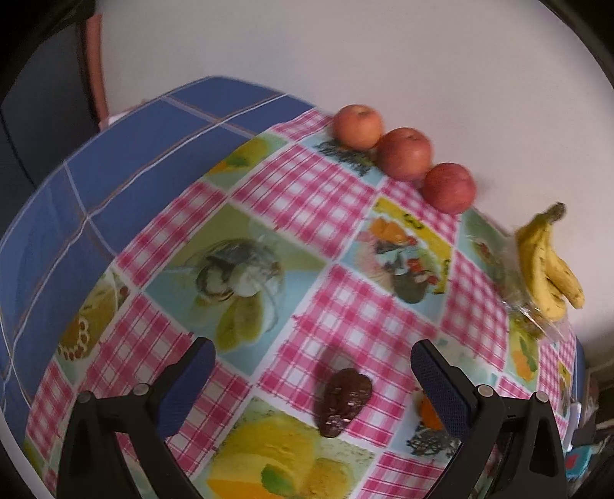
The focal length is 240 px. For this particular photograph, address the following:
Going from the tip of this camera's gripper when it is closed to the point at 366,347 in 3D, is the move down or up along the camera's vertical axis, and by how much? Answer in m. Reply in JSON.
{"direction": "down", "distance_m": 0.030}

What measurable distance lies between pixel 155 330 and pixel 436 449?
0.272 meters

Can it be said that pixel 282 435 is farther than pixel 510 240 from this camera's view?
No

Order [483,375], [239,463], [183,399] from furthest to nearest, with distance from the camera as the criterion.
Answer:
1. [483,375]
2. [239,463]
3. [183,399]

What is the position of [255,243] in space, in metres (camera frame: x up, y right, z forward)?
(0.023, -0.048, 0.202)

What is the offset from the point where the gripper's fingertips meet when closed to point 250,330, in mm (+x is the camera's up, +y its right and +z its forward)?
(-11, -46, 41)

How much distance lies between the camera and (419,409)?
169 millimetres

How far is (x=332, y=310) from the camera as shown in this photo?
192 mm

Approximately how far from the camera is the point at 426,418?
152 mm

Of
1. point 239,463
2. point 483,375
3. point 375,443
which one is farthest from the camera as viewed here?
point 483,375

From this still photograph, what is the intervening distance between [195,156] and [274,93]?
229 mm

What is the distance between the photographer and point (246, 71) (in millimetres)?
337

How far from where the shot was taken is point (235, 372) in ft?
0.509

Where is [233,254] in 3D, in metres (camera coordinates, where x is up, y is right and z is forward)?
(0.014, -0.066, 0.194)

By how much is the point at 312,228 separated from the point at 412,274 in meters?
0.110

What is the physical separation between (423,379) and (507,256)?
271 mm

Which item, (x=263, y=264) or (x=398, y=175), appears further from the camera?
(x=398, y=175)

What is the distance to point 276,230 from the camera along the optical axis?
212 millimetres

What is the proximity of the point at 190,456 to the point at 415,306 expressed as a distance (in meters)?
0.234

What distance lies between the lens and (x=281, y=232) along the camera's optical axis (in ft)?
0.695

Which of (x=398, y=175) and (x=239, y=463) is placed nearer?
(x=239, y=463)

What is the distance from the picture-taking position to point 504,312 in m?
0.239

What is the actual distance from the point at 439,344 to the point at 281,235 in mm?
183

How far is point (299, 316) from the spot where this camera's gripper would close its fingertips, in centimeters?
5.5

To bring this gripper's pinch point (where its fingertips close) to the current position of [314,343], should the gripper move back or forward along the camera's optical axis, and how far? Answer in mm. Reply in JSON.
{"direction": "forward", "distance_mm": 47}

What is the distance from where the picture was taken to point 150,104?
277 millimetres

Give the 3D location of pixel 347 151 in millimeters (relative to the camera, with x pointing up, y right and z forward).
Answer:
(166, 51, 297)
